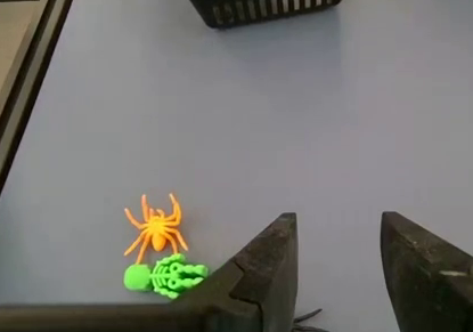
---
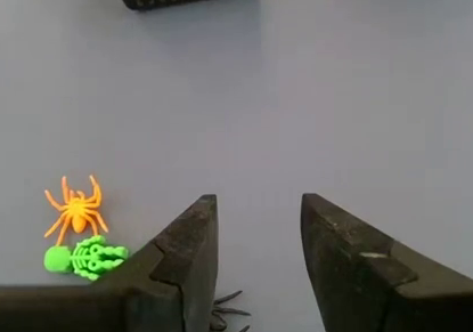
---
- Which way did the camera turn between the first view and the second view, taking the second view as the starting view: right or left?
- left
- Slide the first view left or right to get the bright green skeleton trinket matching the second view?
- left
